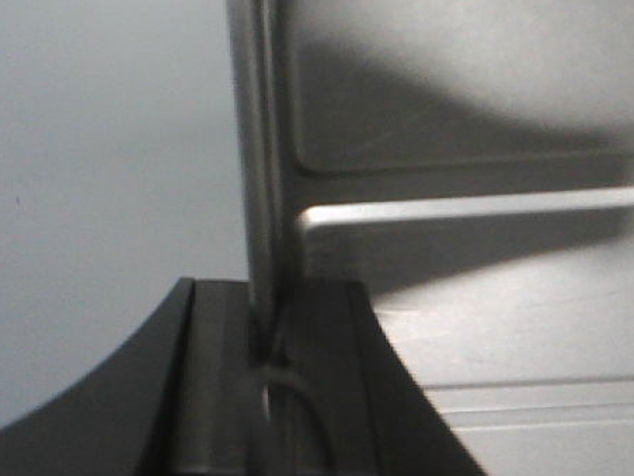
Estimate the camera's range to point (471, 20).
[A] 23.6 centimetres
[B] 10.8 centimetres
B
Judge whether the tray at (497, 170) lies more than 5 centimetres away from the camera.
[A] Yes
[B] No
A
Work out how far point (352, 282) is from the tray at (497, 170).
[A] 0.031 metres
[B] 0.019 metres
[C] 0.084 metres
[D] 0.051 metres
A
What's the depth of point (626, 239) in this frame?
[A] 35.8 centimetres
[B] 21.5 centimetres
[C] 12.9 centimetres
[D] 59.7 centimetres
C
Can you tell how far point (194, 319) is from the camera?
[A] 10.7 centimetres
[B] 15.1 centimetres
A
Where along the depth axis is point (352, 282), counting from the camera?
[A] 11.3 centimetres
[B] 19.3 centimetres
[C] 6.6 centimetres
A
